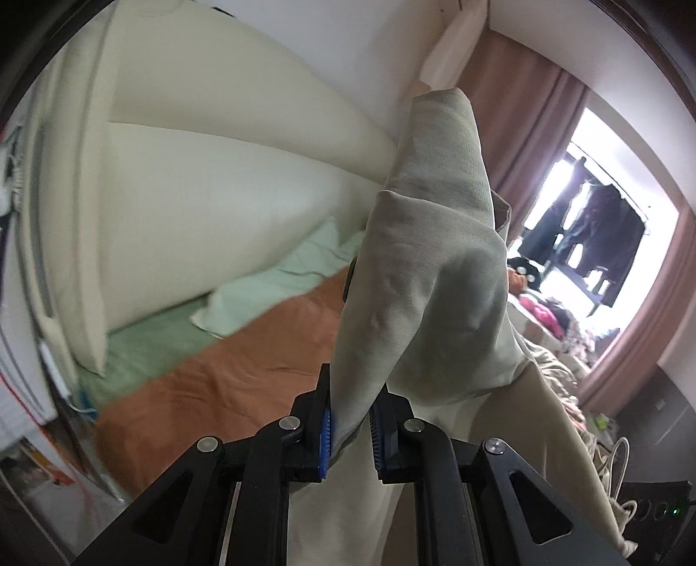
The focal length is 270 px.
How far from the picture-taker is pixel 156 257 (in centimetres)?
41.4

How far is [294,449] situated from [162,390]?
46.1 centimetres

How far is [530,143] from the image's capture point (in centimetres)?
111.4

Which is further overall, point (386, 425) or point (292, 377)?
point (292, 377)

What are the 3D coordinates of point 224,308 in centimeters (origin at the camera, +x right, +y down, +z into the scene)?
(-30.4, 1.5, 60.7)

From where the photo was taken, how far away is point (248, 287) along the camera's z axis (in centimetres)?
66.9

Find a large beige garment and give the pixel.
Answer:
(435,279)

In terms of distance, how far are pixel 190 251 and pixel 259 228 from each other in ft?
0.727

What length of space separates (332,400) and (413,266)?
0.175 feet

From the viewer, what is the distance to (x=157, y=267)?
0.428 m

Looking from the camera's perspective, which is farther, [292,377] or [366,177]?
[366,177]

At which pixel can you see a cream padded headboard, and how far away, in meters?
(218,174), 0.464 meters

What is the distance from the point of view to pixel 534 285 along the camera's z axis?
1.902 m

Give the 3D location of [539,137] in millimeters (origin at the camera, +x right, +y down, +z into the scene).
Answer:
(1144, -992, 1081)

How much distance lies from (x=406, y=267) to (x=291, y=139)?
701 millimetres

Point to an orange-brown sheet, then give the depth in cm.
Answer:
(226, 375), 49.1 cm

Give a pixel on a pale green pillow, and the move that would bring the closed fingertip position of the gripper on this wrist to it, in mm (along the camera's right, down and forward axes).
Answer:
[279, 283], offset (-197, -88, 609)

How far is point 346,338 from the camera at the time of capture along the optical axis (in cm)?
9.1

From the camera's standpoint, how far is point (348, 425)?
0.290 feet

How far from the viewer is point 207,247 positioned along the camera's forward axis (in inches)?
21.13

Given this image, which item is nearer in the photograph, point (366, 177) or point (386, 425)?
point (386, 425)
